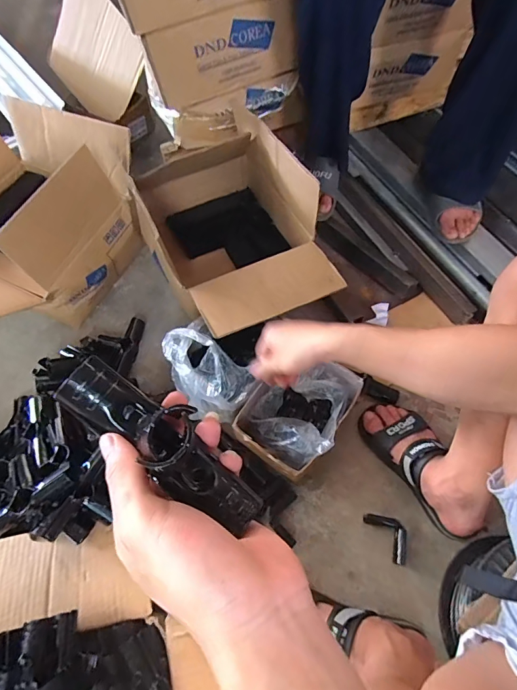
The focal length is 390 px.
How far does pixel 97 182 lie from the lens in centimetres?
80.2

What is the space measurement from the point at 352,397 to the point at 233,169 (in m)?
0.617

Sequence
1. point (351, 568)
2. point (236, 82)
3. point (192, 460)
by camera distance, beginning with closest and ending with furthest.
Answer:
point (192, 460) → point (351, 568) → point (236, 82)

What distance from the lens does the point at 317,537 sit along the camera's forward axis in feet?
2.122

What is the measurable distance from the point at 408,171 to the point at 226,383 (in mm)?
756

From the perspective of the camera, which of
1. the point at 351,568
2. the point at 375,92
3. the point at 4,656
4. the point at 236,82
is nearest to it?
the point at 4,656

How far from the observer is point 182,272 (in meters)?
0.903

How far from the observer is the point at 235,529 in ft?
0.724

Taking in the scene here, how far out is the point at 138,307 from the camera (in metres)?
0.884

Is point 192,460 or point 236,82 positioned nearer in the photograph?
point 192,460

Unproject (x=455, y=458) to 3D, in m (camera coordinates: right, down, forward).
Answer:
(0.284, 0.164, 0.559)

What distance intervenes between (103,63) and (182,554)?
1.293 meters

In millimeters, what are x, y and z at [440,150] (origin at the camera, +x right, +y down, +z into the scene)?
(330, -352, 703)

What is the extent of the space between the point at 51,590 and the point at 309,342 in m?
0.460

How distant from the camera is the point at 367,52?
677 mm

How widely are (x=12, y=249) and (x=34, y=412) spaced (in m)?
0.297

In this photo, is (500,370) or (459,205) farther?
(459,205)

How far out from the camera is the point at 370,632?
510 millimetres

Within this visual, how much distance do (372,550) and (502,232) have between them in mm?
733

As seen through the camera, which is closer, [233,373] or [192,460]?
[192,460]

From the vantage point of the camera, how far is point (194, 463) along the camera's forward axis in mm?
235

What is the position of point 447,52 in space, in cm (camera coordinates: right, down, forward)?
(41.7, -64.5, 85.3)

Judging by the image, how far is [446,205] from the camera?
0.823m
